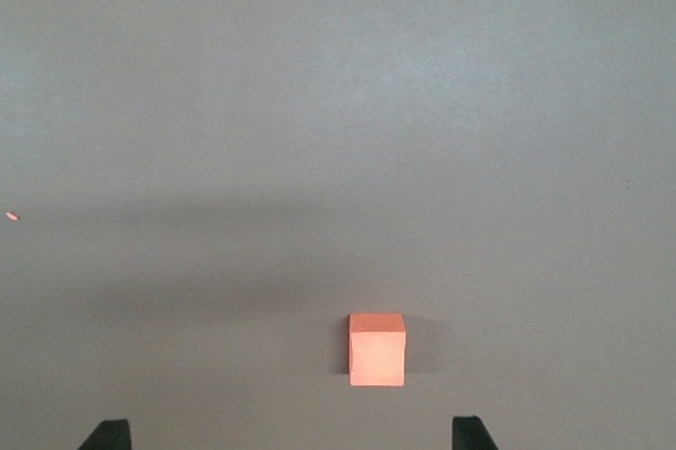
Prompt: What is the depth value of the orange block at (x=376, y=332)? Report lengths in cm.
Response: The depth is 58.8 cm.

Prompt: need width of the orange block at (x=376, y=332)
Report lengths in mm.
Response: Probably around 59 mm.

